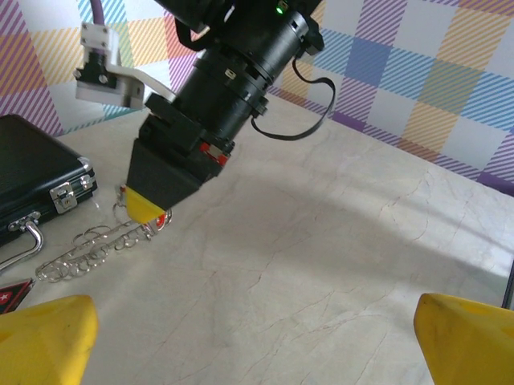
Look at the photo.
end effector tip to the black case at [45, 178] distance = 15.6 inches.
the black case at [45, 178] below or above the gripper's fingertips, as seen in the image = Above.
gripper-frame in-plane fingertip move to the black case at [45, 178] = Left by 10.1 inches, then down by 3.2 inches.
